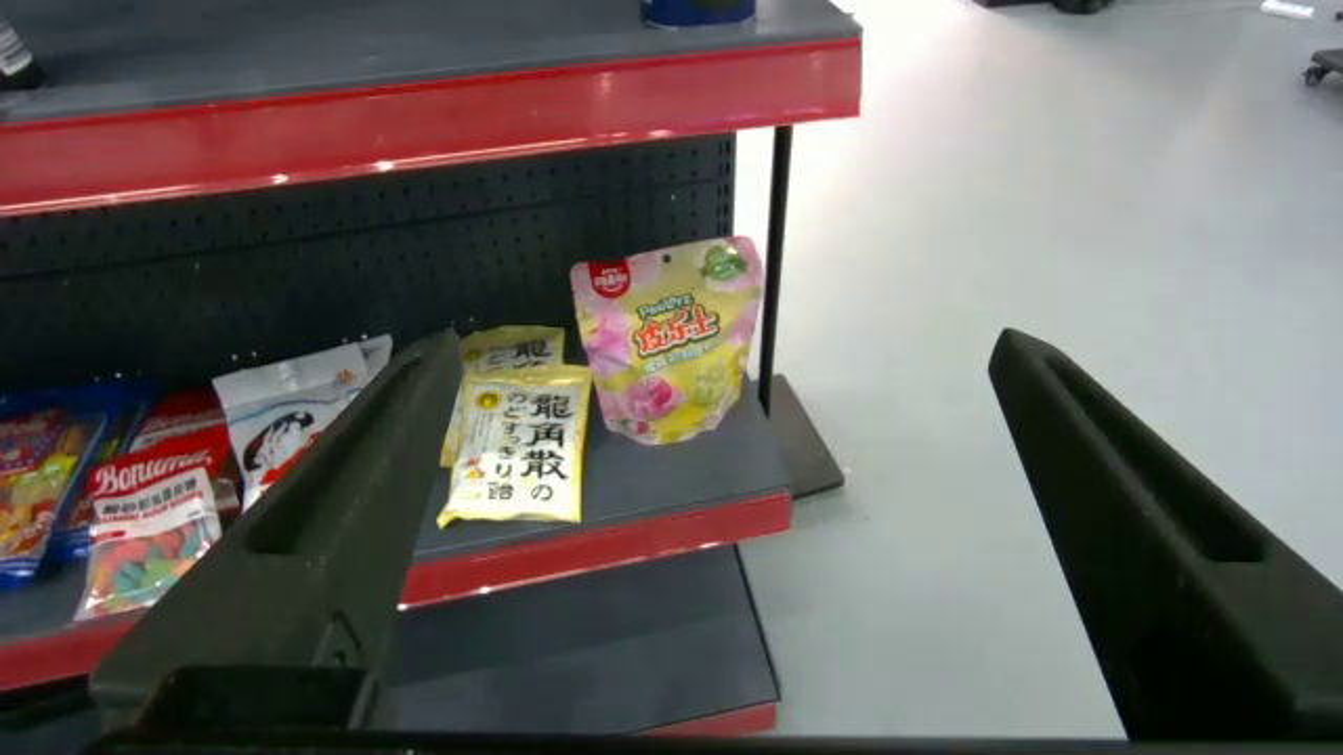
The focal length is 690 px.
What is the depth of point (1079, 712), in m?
1.026
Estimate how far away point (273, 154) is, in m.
0.332
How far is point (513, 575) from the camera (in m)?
0.638
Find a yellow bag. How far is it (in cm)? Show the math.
Location: (525, 426)
Edges: (460, 441), (581, 451)
Apparent span = √((581 − 460)² + (451 − 441)²) = 121 px
Real span ≈ 12.0 cm
Depth = focal length × real span / apparent span = 690 × 12.0 / 121 = 68.4 cm
